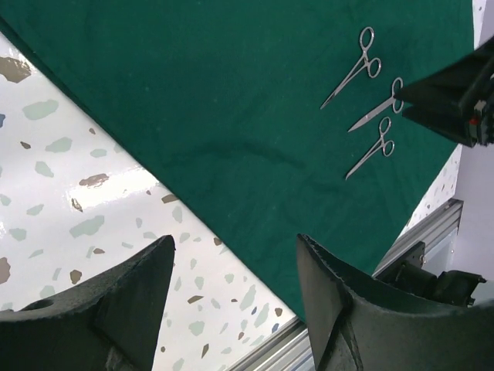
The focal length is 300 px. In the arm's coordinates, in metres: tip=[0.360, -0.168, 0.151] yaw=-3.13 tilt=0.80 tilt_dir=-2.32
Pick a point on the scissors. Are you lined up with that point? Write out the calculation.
Scissors: at (367, 63)
Going straight down, the gripper lands at: (146, 177)
Offset right in the picture ≈ 0.295 m
Offset up in the picture ≈ 0.110 m
Picture right, in the arm's axes = (cos(yaw), sin(yaw)) = (cos(-3.13), sin(-3.13)) = (-1.000, -0.012)
Picture up, in the arm's axes = (-sin(yaw), cos(yaw)) = (0.012, -1.000)
Move = offset right · picture right + offset up · picture up = 0.295 · (-1.000, -0.012) + 0.110 · (0.012, -1.000) = (-0.294, -0.114) m
Target = tip + move = (0.360, -0.168) + (-0.294, -0.114) = (0.066, -0.282) m
Distance to move = √((-0.294)² + (-0.114)²) = 0.315 m
Lined up (within 0.02 m)? 0.315 ≥ 0.02, so no
